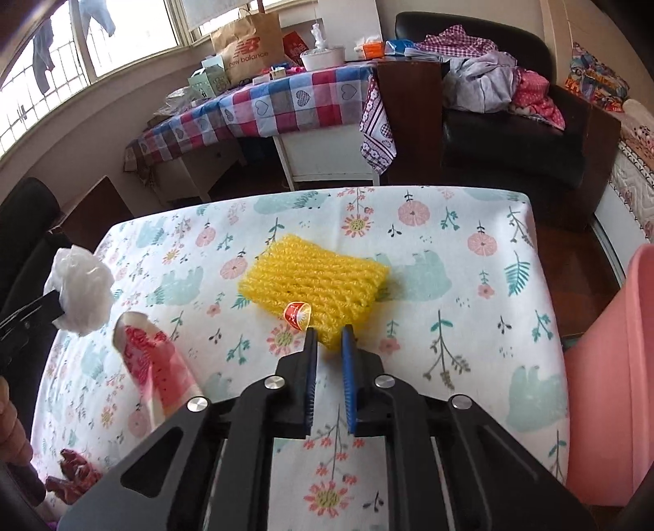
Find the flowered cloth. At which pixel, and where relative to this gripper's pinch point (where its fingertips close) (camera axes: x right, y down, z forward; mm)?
[470, 286], offset (85, -26, 7)

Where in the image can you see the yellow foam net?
(319, 282)

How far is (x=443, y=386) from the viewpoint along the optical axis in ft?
0.348

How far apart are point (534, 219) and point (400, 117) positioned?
63.6 cm

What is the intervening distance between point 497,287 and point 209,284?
0.202 meters

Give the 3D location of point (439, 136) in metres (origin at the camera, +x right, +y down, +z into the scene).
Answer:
(0.333, -0.400, 0.627)

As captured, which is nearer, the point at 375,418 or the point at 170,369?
the point at 375,418

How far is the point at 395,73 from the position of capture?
522 millimetres

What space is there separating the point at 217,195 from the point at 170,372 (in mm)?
1347

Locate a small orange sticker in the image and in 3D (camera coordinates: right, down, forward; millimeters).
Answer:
(298, 315), at (-16, 25, 132)

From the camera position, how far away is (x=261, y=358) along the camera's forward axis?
0.446ft

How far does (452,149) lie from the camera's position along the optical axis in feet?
2.042

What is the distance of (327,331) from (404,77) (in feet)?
2.371

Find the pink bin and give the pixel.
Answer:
(613,367)

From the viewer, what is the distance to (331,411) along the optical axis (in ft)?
0.364

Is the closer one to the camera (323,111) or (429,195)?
(429,195)

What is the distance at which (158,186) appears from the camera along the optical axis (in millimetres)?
1133

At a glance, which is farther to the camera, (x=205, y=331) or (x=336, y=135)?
(x=336, y=135)

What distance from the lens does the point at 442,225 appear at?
0.547 feet

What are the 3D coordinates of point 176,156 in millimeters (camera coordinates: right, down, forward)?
(-713, -533, 943)

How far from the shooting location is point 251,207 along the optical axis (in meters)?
0.214
